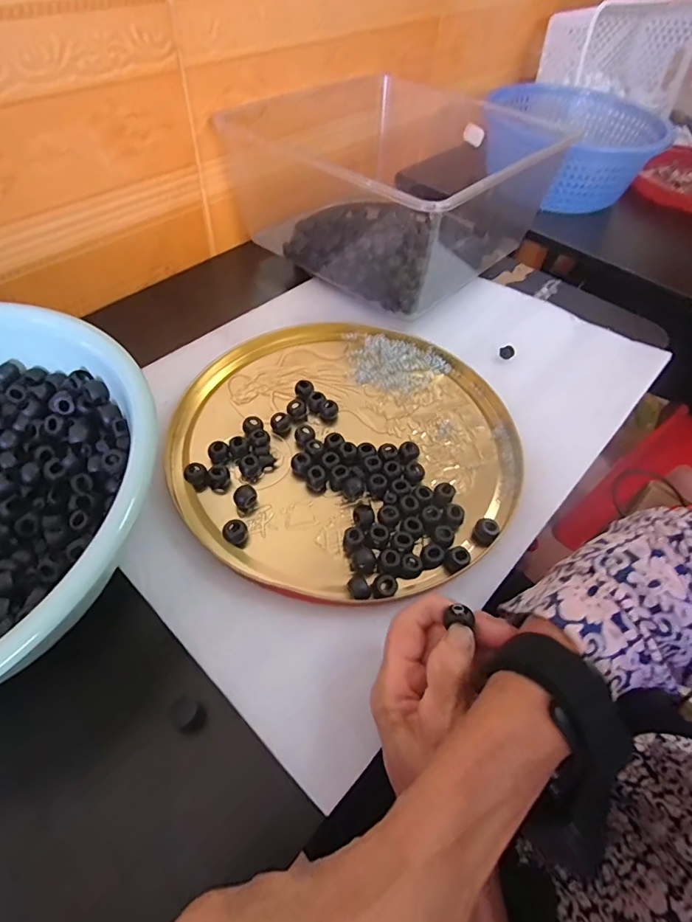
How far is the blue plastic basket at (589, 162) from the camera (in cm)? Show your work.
Endpoints: (487, 98), (674, 139)
Real span ≈ 30.8 cm
Span in pixels = √((674 − 487)² + (139 − 98)²) = 191 px
Focal length ≈ 470 px
Distance from the camera = focal length × real span ÷ span in pixels = 470 × 30.8 ÷ 191 = 75.8 cm
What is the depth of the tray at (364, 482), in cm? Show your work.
Endpoints: (164, 463), (523, 463)
Real span ≈ 30.8 cm
Span in pixels = 523 − 164 = 359 px
Distance from the camera = focal length × real span ÷ span in pixels = 470 × 30.8 ÷ 359 = 40.3 cm
